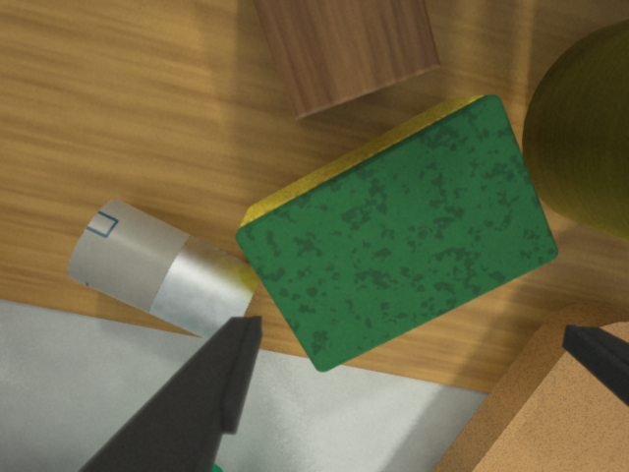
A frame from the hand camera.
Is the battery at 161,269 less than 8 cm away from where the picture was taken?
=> nope
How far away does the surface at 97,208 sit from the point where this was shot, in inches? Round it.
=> 7
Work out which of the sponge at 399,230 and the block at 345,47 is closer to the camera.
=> block
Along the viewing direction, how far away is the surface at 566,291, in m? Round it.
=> 0.19
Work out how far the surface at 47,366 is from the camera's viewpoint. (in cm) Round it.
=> 19
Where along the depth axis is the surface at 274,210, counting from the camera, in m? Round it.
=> 0.13
